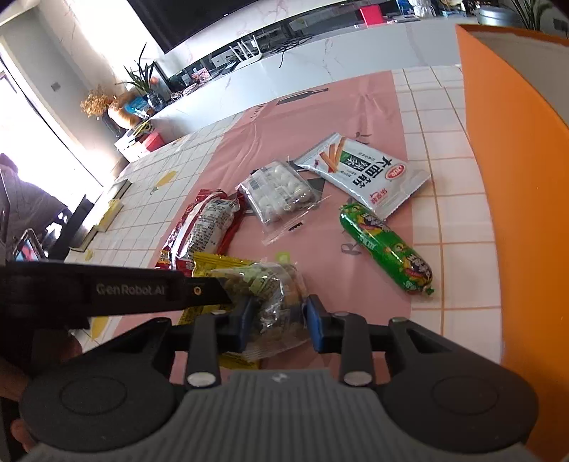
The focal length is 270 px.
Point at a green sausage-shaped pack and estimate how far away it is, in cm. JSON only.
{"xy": [394, 255], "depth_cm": 15.2}
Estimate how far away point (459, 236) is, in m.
0.158
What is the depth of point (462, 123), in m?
0.218
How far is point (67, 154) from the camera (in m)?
1.964
